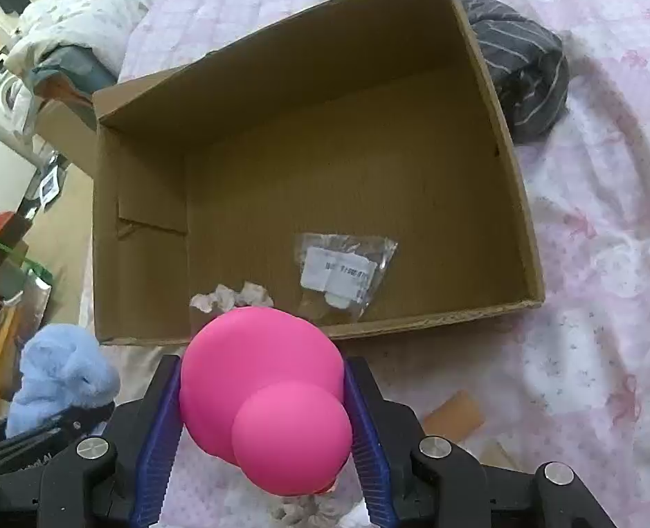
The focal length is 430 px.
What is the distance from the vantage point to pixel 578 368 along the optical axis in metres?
0.19

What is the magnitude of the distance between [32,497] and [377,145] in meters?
0.29

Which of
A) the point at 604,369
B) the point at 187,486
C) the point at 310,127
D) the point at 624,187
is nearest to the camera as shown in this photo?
the point at 604,369

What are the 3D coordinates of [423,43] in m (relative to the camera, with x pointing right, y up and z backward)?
(0.069, 0.144, -0.252)

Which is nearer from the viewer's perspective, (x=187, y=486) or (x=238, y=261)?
(x=187, y=486)

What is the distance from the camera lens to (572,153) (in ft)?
0.87

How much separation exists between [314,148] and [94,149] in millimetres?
851

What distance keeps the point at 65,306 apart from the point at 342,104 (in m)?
1.48

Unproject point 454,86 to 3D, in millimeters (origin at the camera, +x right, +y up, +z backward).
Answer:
(96, 125, -277)

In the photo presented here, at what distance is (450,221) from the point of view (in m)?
0.27

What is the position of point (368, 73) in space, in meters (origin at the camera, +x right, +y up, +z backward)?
(0.035, 0.137, -0.285)

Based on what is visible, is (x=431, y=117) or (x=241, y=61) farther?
(x=431, y=117)

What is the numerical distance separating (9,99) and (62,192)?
97.9 centimetres

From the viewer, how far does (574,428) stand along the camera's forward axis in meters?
0.18

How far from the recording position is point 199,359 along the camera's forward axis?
10.0cm

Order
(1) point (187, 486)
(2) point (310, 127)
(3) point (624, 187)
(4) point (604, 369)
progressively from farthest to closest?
(2) point (310, 127), (1) point (187, 486), (3) point (624, 187), (4) point (604, 369)

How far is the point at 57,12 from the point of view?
59.3 cm

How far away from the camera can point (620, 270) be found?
0.723 ft

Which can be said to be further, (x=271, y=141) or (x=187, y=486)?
(x=271, y=141)

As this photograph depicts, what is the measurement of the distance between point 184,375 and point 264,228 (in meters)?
0.24

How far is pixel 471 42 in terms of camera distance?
179 millimetres

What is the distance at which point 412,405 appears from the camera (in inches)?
9.09

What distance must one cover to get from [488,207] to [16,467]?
0.985ft
